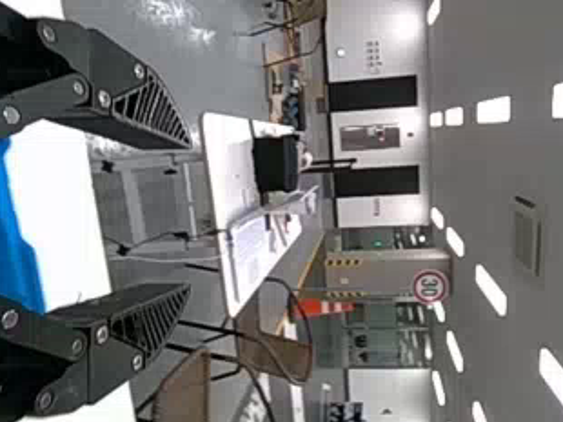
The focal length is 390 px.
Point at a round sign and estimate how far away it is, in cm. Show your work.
Pixel: (431, 281)
Endpoints: (413, 287), (447, 287)
Span in the image = 447 - 413 = 34 px
Real span ~ 45.3 cm
Depth = focal length * real span / span in the image = 390 * 45.3 / 34 = 519.6 cm
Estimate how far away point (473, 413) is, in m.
6.507
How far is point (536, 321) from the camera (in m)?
3.903
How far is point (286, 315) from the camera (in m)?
4.740
